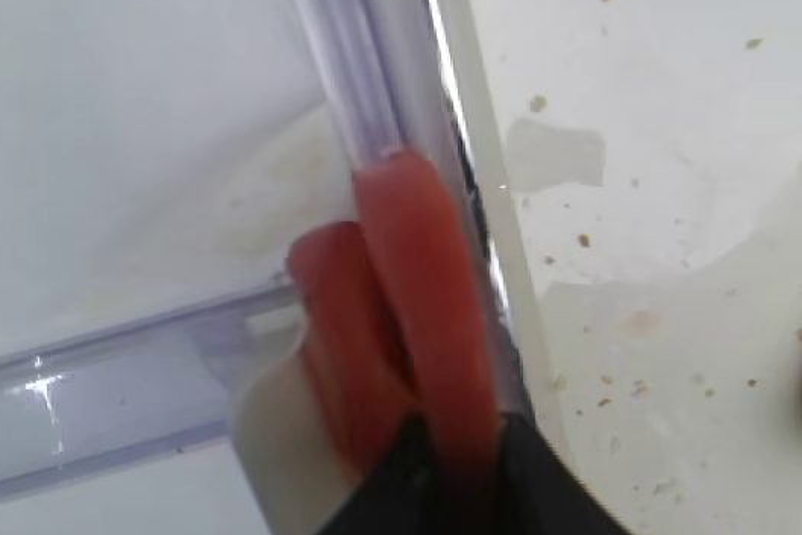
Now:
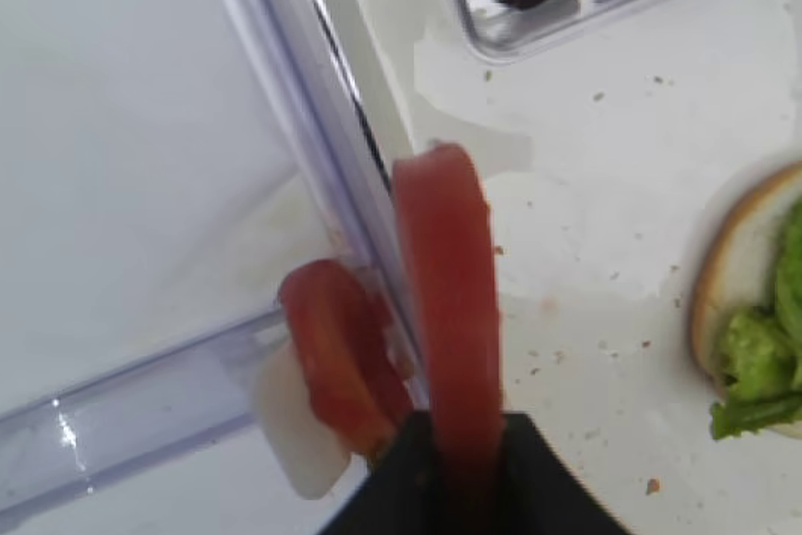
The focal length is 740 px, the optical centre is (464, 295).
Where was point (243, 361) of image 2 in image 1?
[226, 351]
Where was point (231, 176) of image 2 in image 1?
[234, 98]
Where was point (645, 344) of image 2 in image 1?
[750, 383]
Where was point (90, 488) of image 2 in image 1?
[8, 493]
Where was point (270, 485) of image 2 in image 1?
[245, 511]
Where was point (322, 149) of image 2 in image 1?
[365, 74]
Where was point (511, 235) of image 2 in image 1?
[603, 223]
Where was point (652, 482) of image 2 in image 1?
out of view
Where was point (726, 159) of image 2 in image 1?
out of view
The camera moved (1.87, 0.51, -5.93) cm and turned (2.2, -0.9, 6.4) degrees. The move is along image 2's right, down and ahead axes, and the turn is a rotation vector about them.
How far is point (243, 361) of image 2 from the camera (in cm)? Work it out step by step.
In image 1: (226, 351)
Lens distortion: small
Corrected for the turn = (226, 351) rotated by (-2.2, 0.9, -6.4) degrees = (247, 405)
Shift in y = 405 - 361 = 44 px
Pixels from centre = 405 - 295 = 110 px
Depth = (focal length * move down - pixels from centre * move ahead) / shift = (740 * 0.51 - 110 * (-5.93)) / 44 = (377.4 - (-652.3)) / 44 = 1029.7 / 44 = 23.4 cm
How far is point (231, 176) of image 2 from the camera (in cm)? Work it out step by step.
In image 1: (234, 98)
Lens distortion: small
Corrected for the turn = (234, 98) rotated by (-2.2, 0.9, -6.4) degrees = (230, 155)
Shift in y = 155 - 176 = -21 px
Pixels from centre = 155 - 295 = -140 px
Depth = (focal length * move down - pixels from centre * move ahead) / shift = (740 * 0.51 - (-140) * (-5.93)) / (-21) = (377.4 - 830.2) / (-21) = -452.8 / (-21) = 21.6 cm
